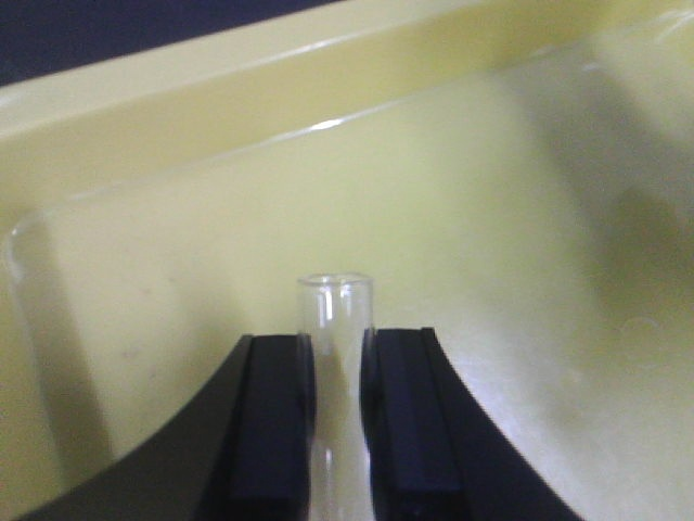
camera to point (138, 245) distance pls
Tell me briefly.

173 mm or so.

please estimate depth for point (403, 38)
Tell me briefly.

I'd estimate 183 mm.

If you measured straight from point (50, 289) to point (403, 38) with a ruler, what would you get? Tell me briefly.

I'd say 139 mm.

Less than 400 mm from the camera: is that where point (287, 233) is? Write 1 for yes and 0 for no.

1

Pick the nearer of point (368, 127) and point (50, 289). Tell me briefly.

Point (50, 289) sits closer.

What's the length of the vector from point (358, 66) to point (368, 127)? Tell me briefly.

24 mm

Estimate how far from the lens point (172, 299) is. Tell me briefly.

Point (172, 299) sits about 170 mm away.

